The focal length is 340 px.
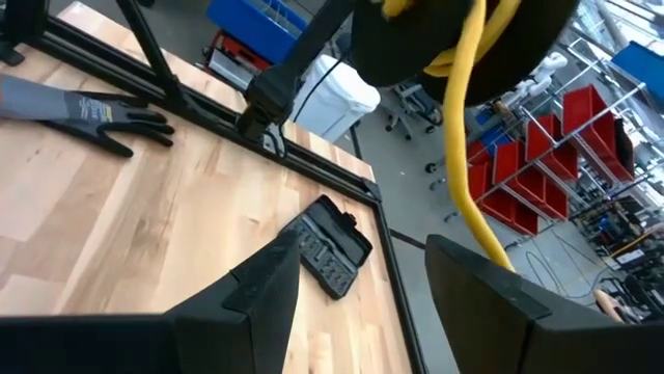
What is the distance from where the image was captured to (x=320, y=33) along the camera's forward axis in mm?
566

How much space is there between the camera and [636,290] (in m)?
2.143

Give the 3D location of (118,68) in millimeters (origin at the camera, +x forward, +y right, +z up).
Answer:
(563, -364, 204)

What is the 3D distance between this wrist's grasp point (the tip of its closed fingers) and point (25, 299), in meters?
0.382

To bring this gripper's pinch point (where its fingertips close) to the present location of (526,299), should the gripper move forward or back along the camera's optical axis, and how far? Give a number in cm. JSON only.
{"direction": "back", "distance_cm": 4.4}

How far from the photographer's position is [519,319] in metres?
0.062

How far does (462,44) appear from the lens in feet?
0.265

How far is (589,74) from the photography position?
111.18 inches

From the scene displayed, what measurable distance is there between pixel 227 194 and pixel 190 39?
2.036 metres

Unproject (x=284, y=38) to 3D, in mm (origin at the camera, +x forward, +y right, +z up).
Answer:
(1879, -275, 840)

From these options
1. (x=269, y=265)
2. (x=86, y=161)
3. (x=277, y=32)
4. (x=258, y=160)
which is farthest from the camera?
(x=277, y=32)

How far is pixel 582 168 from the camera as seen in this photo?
9.748 feet

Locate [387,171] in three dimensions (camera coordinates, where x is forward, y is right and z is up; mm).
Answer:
(2949, 472, 147)

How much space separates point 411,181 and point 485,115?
1.107m

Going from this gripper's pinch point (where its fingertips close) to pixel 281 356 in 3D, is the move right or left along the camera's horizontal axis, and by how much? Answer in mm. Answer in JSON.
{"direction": "left", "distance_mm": 24}

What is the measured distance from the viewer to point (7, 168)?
14.85 inches

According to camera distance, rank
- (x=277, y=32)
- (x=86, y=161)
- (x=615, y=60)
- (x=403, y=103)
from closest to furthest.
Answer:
(x=86, y=161) → (x=277, y=32) → (x=615, y=60) → (x=403, y=103)

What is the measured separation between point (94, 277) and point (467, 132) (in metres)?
3.419

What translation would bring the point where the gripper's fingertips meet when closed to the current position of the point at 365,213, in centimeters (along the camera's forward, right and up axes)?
(70.3, 6.7, -4.1)

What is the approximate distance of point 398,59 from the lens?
10.1cm

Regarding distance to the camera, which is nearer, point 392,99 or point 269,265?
point 269,265

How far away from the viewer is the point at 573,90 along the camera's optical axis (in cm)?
271.3

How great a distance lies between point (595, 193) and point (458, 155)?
3969mm

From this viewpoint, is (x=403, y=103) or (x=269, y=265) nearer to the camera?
(x=269, y=265)

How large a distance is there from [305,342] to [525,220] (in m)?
3.435

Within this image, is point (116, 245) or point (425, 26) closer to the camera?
point (425, 26)

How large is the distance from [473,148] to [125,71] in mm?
3322
